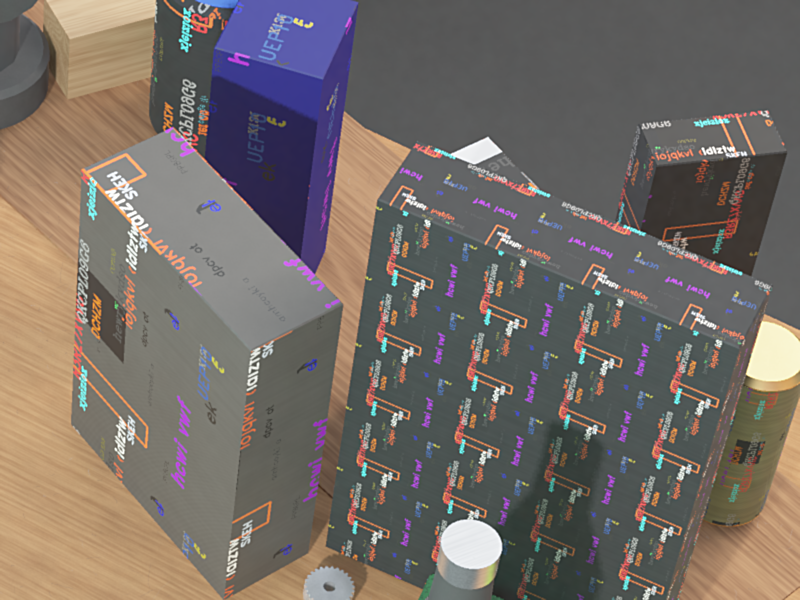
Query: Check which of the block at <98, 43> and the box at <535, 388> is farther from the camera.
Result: block
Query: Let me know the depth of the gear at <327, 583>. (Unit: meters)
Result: 1.72
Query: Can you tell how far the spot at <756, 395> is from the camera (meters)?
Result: 1.69
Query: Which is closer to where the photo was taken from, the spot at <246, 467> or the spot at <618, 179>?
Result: spot at <246, 467>
